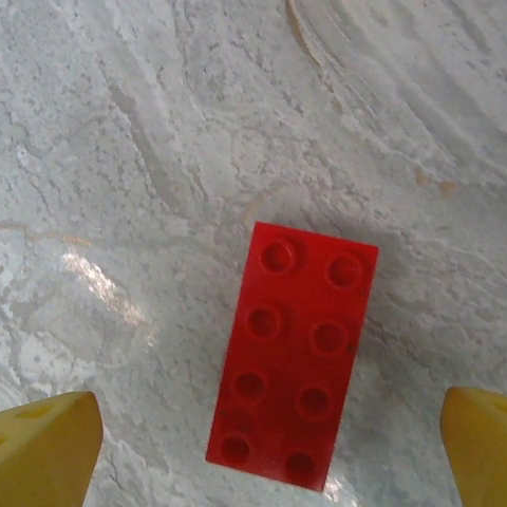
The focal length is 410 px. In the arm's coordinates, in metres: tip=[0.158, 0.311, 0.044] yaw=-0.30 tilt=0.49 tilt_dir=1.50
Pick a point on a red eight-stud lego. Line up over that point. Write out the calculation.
Red eight-stud lego: at (296, 353)
Where the gripper would land: (275, 399)
Gap right in the picture: about 0.006 m
Gap up in the picture: about 0.011 m
Picture right, in the arm's axes = (cos(yaw), sin(yaw)) = (cos(-0.30), sin(-0.30)) = (0.955, -0.296)
Picture up, in the arm's axes = (-sin(yaw), cos(yaw)) = (0.296, 0.955)
Move = gap right * picture right + gap up * picture up = 0.006 * (0.955, -0.296) + 0.011 * (0.296, 0.955) = (0.009, 0.009) m
Target = tip + move = (0.158, 0.311) + (0.009, 0.009) = (0.167, 0.320) m
Distance to move = sqrt(0.009^2 + 0.009^2) = 0.013 m
Lined up before the move (within 0.02 m)? 0.013 < 0.02, so yes
